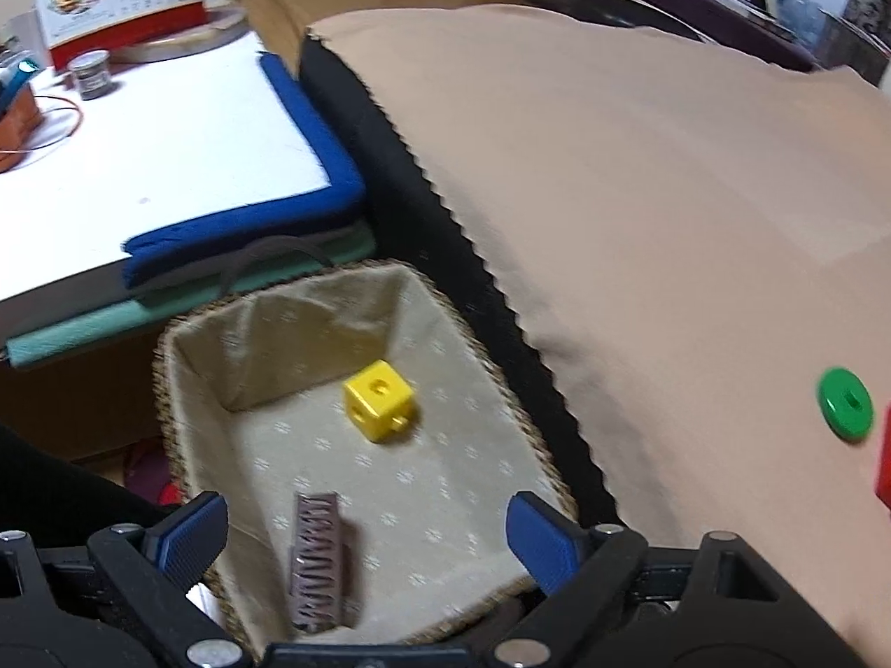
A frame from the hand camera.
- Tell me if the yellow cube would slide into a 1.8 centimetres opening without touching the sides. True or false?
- false
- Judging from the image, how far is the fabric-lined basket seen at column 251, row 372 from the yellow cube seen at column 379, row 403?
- approx. 9.2 centimetres
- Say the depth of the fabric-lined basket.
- approx. 35.8 centimetres
